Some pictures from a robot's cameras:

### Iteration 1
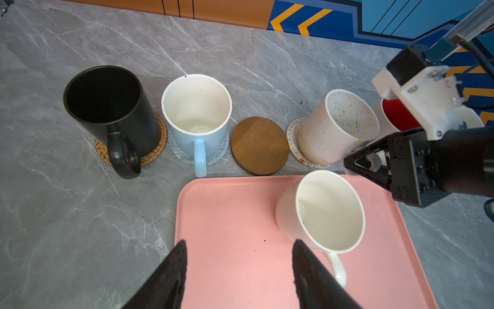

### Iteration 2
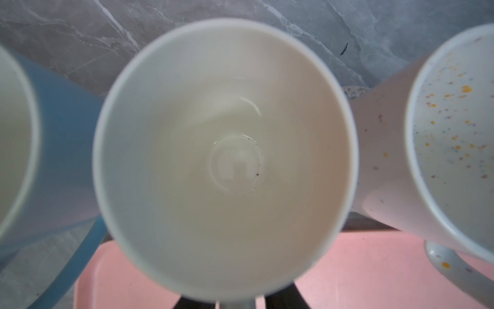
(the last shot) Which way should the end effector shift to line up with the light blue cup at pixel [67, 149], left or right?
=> Left.
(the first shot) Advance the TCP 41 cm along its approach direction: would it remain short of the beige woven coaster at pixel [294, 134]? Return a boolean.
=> False
